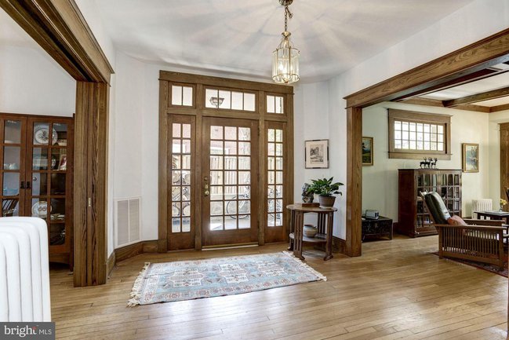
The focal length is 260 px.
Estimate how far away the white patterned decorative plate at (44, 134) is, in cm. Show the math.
Edges: (33, 135), (58, 135)
Actual span ~ 29.9 cm
Span in pixels = 58 - 33 = 25 px
Depth = focal length * actual span / span in pixels = 260 * 29.9 / 25 = 311.0 cm
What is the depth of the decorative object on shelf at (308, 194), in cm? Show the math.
Edges: (307, 182), (307, 202)
Actual span ~ 30.9 cm
Span in pixels = 202 - 182 = 20 px
Depth = focal length * actual span / span in pixels = 260 * 30.9 / 20 = 401.7 cm
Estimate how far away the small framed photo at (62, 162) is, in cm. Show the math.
Edges: (63, 154), (62, 170)
Actual span ~ 20.3 cm
Span in pixels = sqrt((63 - 62)**2 + (170 - 154)**2) = 16 px
Depth = focal length * actual span / span in pixels = 260 * 20.3 / 16 = 329.9 cm
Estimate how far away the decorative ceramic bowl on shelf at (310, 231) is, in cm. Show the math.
Edges: (303, 230), (317, 230)
Actual span ~ 22.7 cm
Span in pixels = 317 - 303 = 14 px
Depth = focal length * actual span / span in pixels = 260 * 22.7 / 14 = 421.6 cm
